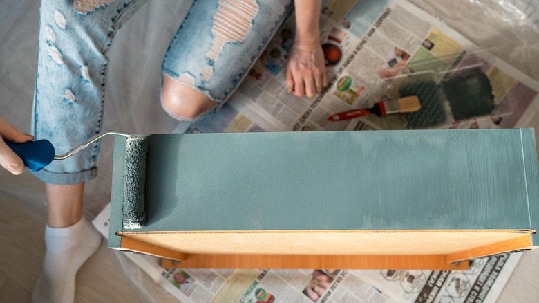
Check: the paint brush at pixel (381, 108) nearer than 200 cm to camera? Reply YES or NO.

YES

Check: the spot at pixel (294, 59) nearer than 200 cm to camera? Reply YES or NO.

YES

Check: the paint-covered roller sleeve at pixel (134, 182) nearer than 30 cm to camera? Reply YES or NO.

NO

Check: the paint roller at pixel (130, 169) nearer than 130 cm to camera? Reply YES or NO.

YES

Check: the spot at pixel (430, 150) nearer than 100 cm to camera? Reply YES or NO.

YES

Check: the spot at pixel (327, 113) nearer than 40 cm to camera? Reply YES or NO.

NO

